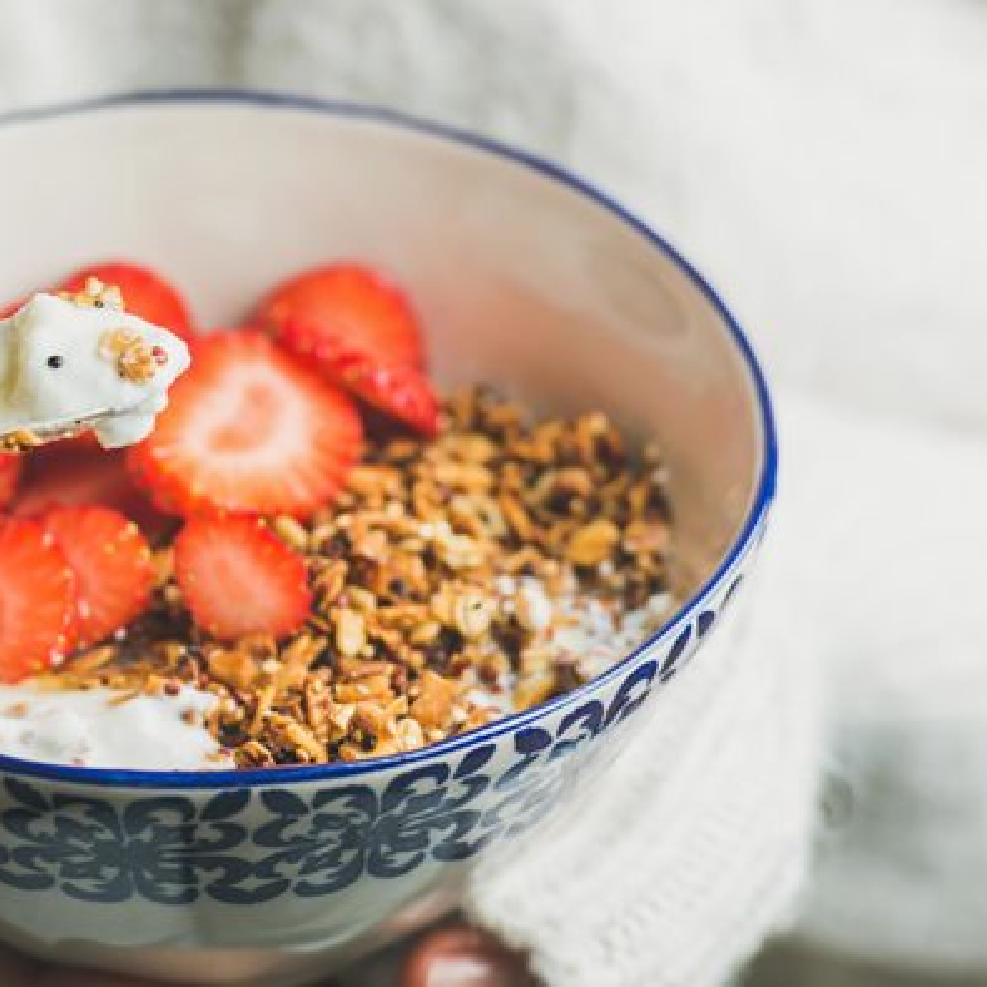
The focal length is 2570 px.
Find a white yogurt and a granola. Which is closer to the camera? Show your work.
White yogurt: pixel (8, 374), depth: about 33.0 cm
Granola: pixel (429, 592), depth: about 36.5 cm
Comparison: 33.0 < 36.5
Answer: white yogurt
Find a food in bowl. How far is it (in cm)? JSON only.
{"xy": [224, 549], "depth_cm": 36.1}
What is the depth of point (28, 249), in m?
0.41
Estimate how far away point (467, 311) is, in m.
0.41
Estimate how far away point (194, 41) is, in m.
0.48
